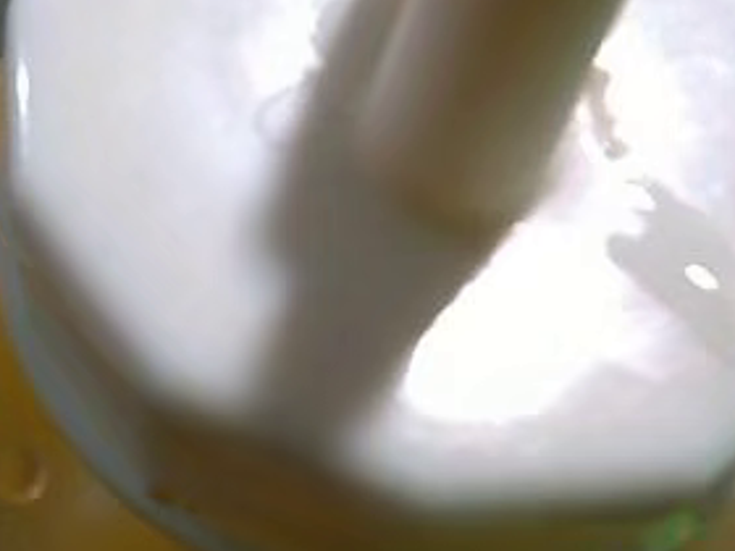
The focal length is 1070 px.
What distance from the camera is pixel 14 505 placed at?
0.191ft

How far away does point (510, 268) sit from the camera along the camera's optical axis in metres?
0.057

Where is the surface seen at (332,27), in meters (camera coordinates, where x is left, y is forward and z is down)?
(0.002, 0.057, -0.013)

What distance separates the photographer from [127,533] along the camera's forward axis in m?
0.057

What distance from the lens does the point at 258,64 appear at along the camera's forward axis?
5.6cm

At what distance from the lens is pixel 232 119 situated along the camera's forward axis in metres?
0.055

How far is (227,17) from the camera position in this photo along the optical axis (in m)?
0.057

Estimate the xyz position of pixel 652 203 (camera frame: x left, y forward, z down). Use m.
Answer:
(-0.015, 0.059, -0.004)

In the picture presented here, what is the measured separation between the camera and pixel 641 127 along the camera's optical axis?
60mm

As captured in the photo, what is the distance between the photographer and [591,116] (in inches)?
2.36

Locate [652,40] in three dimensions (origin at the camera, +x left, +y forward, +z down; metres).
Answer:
(-0.015, 0.062, -0.013)

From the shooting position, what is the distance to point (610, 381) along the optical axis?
5.5cm
